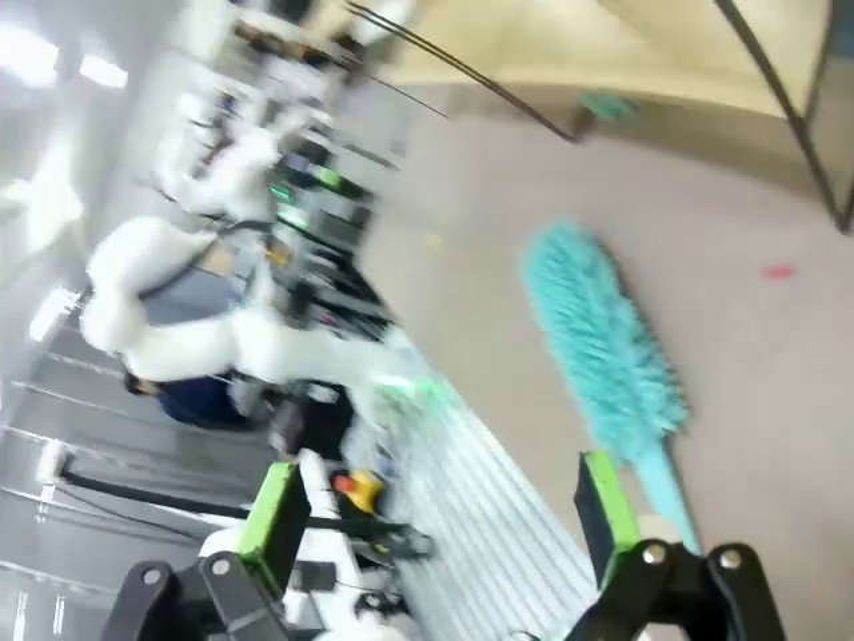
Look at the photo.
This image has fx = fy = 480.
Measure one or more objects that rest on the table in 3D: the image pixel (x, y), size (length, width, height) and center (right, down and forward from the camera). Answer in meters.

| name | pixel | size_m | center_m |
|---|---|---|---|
| teal microfiber duster | [629, 397] | [0.388, 0.106, 0.037] | [0.194, 0.052, 0.476] |

